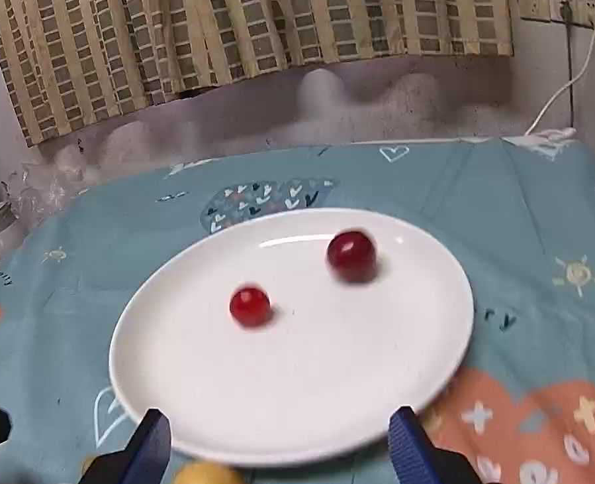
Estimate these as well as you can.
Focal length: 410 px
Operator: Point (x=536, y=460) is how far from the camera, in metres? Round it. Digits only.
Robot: 0.16
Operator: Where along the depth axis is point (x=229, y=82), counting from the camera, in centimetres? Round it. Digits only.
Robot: 87
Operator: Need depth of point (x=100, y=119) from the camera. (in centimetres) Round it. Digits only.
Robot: 111
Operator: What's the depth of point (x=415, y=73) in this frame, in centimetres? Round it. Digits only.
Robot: 95
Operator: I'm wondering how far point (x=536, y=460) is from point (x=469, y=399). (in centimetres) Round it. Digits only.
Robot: 6
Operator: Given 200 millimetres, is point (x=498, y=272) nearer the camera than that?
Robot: no
